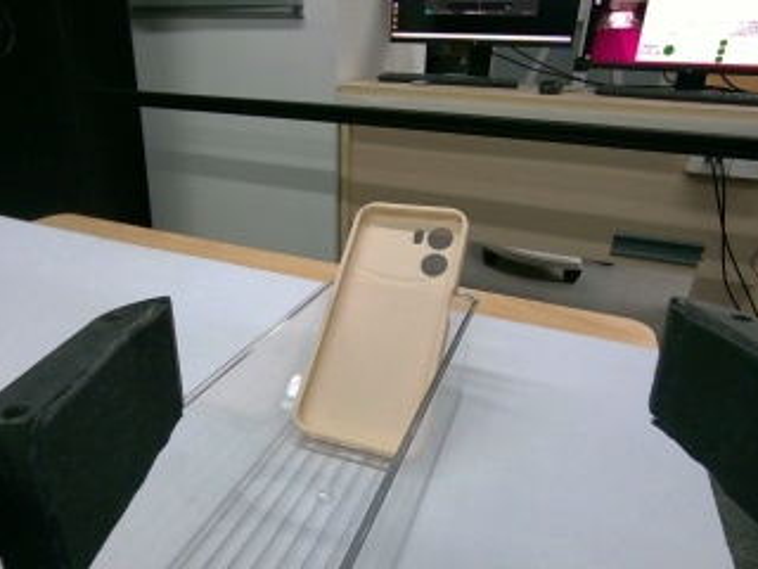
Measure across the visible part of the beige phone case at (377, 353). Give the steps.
Real span ≈ 16.7 cm
Edge pixels: (349, 445), (423, 207)
Apparent span = √((423 − 349)² + (445 − 207)²) = 249 px
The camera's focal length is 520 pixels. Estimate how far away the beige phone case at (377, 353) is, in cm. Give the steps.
Distance from the camera = focal length × real span / apparent span = 520 × 16.7 / 249 = 34.9 cm
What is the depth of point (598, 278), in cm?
213.8
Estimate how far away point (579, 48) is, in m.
1.59
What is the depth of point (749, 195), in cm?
121.6
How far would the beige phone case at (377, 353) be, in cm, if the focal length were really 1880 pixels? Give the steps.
Distance from the camera = focal length × real span / apparent span = 1880 × 16.7 / 249 = 126.1 cm
